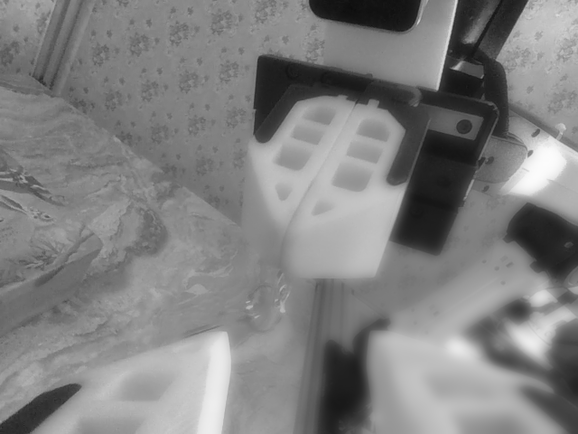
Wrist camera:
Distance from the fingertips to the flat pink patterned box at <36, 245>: 34 centimeters.
